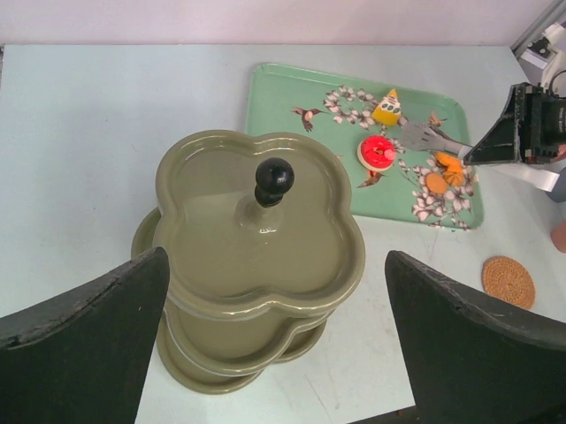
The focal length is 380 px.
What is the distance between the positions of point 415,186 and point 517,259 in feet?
0.736

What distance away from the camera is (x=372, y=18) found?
78.1 centimetres

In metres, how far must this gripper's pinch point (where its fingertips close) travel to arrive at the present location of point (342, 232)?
0.208

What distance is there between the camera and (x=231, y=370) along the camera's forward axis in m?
0.375

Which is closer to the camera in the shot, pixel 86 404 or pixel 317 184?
pixel 86 404

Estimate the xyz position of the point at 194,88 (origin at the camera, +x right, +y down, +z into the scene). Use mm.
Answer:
(-164, -228, 700)

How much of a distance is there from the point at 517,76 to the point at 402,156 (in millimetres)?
433

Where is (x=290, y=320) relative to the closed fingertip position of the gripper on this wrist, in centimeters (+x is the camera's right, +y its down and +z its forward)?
(1.2, 10.0, 26.5)

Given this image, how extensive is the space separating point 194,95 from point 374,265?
43.9 centimetres

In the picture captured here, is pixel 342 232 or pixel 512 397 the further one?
pixel 342 232

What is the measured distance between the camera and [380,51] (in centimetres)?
84.0

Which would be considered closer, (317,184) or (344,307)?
(317,184)

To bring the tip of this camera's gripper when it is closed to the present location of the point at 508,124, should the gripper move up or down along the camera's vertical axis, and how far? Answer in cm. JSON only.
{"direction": "up", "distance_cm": 13.2}

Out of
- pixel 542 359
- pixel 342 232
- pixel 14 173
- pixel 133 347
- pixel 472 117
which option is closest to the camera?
pixel 542 359

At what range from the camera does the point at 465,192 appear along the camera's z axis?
72.0 cm

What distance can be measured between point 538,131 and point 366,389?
412 mm

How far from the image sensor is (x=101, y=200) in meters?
0.580

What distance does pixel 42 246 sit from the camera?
0.536 metres

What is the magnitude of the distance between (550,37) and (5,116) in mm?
793

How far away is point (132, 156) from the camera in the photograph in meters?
0.620

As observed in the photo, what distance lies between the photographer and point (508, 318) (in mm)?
82

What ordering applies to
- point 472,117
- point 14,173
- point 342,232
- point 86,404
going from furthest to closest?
point 472,117
point 14,173
point 342,232
point 86,404

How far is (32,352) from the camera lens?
66mm

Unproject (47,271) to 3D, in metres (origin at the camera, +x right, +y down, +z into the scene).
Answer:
(-0.329, 0.083, 0.524)

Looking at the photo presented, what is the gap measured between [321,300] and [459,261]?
0.448m

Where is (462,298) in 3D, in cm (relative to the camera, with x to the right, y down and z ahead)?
(4.5, 2.2, 9.5)

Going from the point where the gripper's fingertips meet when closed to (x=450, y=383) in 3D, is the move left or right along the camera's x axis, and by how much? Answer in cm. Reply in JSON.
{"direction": "right", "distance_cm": 4.6}
